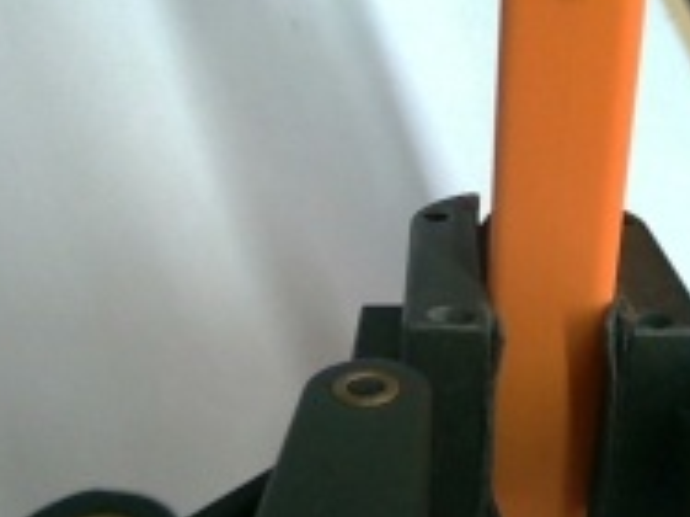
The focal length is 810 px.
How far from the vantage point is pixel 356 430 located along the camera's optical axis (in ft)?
0.21

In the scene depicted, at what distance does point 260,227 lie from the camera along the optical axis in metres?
0.17

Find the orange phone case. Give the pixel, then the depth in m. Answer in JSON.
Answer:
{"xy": [573, 131], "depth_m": 0.070}

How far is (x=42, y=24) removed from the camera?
158mm

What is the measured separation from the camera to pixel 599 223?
0.240 ft

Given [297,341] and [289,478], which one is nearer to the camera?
[289,478]

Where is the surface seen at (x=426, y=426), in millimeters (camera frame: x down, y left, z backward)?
(13, -7, -65)

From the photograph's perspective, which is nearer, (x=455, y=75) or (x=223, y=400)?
(x=223, y=400)

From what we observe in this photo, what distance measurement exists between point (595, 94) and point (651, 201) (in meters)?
0.25

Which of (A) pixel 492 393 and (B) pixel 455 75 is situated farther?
(B) pixel 455 75

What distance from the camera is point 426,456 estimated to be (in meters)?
0.06

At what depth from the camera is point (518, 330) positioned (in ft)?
0.26

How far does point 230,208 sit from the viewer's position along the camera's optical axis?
0.563ft

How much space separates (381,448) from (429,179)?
0.526 ft

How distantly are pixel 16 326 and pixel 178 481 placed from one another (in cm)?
3.8

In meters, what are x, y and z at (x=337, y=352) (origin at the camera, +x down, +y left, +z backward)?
(0.020, 0.001, -0.177)

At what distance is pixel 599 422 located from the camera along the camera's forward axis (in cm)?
7.9

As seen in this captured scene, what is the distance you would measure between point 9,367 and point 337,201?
0.273 feet
